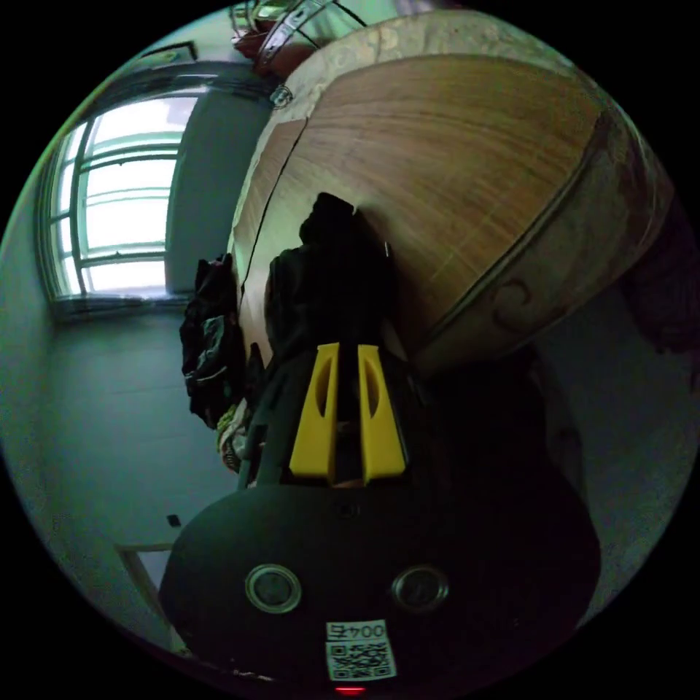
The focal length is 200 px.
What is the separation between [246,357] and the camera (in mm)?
914

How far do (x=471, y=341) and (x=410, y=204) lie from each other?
0.173 m

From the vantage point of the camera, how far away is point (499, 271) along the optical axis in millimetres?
141

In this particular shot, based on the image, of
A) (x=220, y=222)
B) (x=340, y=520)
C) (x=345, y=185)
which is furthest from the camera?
(x=220, y=222)

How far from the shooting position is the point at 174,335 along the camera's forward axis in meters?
2.072

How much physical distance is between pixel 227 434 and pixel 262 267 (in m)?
0.868

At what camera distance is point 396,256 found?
22.5 cm

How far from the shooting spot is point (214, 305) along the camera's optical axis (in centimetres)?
100.6

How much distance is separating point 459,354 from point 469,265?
0.090m

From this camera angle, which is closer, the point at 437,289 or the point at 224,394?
the point at 437,289

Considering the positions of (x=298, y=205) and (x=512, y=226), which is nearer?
(x=512, y=226)

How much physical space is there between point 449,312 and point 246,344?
92.1cm

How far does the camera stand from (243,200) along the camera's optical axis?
39.31 inches

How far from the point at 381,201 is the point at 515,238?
0.184 metres

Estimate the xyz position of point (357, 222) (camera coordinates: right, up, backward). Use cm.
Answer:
(0.7, 20.3, -26.8)

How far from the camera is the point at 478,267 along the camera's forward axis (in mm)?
155

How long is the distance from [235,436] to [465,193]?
122.7 centimetres

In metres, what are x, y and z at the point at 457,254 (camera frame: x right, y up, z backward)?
(0.101, 0.099, -0.168)

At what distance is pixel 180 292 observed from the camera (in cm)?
203.3

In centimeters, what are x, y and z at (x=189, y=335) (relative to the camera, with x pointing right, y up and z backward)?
(-100.2, 13.9, -102.0)

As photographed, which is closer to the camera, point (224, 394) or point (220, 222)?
point (224, 394)

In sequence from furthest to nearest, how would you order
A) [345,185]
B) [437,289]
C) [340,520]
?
[345,185], [437,289], [340,520]

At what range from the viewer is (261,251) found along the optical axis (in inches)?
25.73
